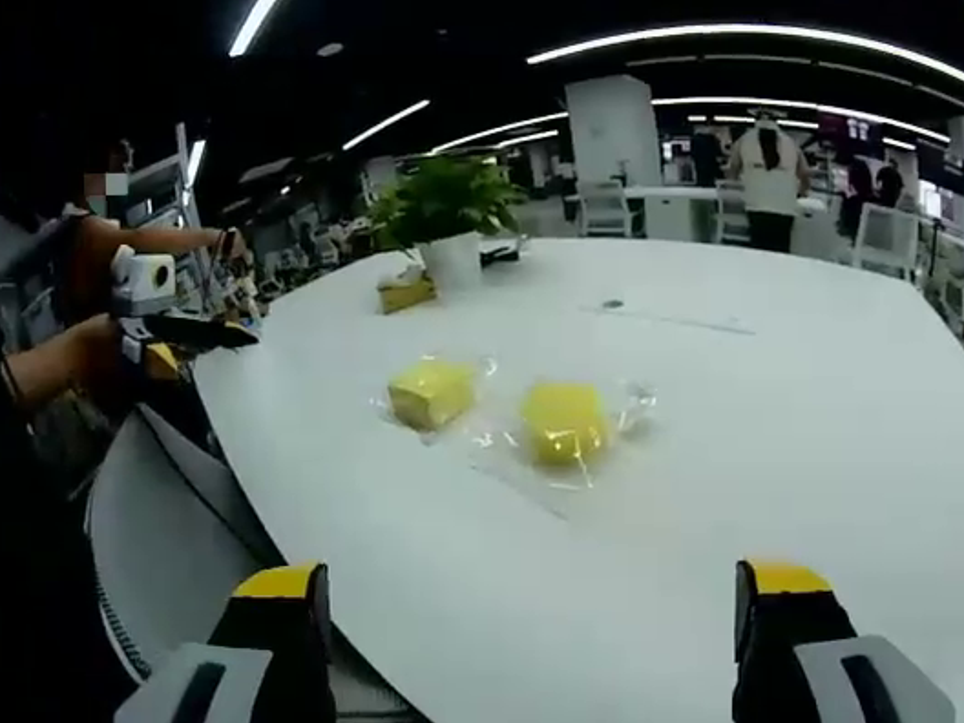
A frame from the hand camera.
**Is the yellow silicone block @ (x=561, y=415) too wide for the fingers, given they open to 5 cm? (Y/N)**
Y.

**With respect to the camera, is the potted plant moved farther or closer when it's brought to the yellow silicone block @ (x=561, y=415)?**
closer

**vertically in the picture, does the yellow silicone block @ (x=561, y=415) go down or up to reach the potted plant?**
up

